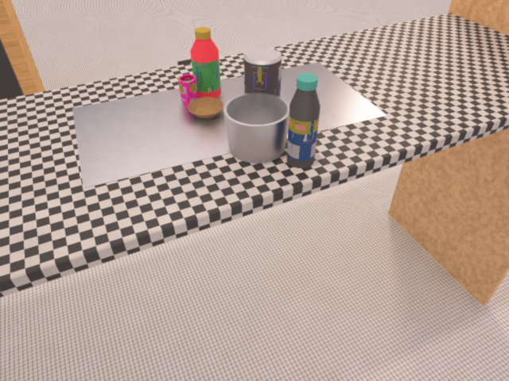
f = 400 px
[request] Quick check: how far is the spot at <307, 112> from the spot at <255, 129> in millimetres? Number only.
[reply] 83
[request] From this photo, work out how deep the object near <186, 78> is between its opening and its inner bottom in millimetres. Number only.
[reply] 49
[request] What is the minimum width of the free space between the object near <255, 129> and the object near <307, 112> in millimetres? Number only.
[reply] 5
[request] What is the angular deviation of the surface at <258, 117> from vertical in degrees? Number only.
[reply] 5
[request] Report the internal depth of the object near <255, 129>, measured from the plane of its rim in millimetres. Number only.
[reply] 72
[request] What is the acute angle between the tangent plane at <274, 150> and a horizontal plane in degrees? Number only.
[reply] 84
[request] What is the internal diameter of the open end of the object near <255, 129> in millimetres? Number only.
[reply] 99
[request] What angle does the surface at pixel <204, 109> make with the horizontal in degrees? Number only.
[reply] 2
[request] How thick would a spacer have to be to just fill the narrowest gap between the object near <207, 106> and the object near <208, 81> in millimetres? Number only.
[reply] 18
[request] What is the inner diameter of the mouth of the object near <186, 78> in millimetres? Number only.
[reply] 27
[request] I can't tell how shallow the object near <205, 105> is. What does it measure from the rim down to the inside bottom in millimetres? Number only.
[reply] 12
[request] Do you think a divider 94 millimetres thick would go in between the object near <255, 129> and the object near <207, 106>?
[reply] no
